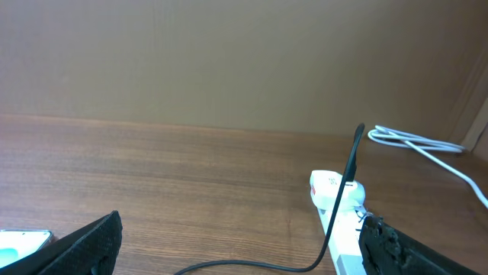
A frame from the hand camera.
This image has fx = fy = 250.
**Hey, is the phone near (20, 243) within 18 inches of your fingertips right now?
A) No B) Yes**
B

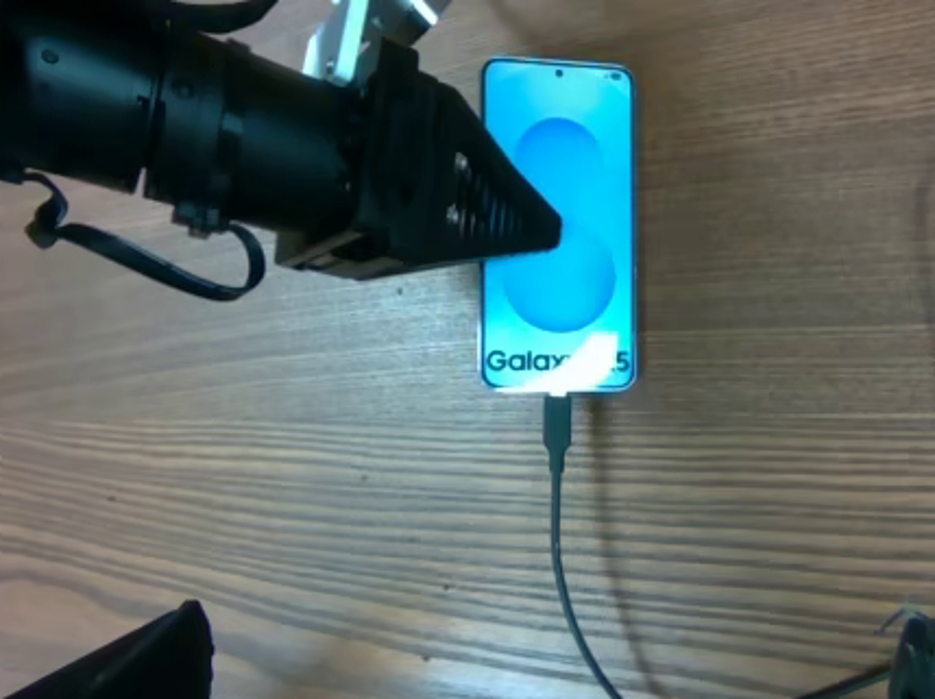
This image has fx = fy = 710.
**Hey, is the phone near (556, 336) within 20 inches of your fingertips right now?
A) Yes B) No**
A

